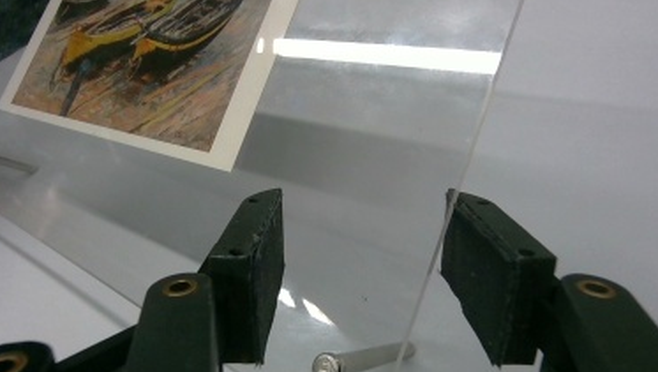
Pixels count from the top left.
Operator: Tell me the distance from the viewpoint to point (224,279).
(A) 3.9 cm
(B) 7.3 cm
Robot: B
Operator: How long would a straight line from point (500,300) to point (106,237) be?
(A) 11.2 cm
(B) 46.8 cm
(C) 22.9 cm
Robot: C
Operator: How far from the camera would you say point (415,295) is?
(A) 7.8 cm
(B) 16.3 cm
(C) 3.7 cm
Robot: B
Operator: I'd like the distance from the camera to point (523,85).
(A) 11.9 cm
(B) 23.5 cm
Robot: B
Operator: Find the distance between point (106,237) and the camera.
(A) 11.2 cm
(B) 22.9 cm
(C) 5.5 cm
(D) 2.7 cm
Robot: B
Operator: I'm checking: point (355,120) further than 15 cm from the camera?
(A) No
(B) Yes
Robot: B
